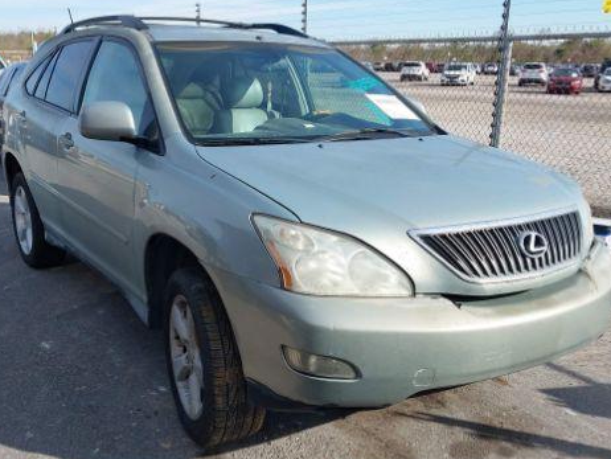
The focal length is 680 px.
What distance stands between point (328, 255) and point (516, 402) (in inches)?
64.9

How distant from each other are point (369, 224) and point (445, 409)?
4.47 ft

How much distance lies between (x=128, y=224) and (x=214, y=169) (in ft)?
2.50

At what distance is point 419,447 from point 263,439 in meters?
0.70

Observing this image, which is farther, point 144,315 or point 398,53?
point 398,53

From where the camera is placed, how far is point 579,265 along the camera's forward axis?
9.69 feet

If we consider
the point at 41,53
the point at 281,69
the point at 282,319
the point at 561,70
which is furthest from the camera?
the point at 561,70

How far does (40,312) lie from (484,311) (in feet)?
10.4

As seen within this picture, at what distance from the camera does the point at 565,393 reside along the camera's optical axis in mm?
3613

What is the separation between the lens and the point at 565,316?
2.70m

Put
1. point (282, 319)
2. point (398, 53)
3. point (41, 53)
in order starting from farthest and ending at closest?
point (398, 53), point (41, 53), point (282, 319)

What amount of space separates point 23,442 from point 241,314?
1.31m

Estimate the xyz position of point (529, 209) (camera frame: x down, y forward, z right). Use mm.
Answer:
(-77, 2798, 892)

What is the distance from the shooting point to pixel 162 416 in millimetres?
3247

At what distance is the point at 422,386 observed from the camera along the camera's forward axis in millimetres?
2454

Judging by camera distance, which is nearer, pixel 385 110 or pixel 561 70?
pixel 385 110

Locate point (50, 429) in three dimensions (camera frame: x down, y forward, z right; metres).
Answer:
(0.94, 3.09, -1.19)

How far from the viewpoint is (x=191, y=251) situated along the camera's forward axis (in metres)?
2.91

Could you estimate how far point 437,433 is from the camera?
10.5ft

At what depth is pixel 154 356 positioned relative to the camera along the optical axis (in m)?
3.89

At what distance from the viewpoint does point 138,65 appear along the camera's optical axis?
3.59 metres

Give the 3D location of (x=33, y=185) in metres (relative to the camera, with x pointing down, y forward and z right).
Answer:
(-0.32, 4.92, -2.00)
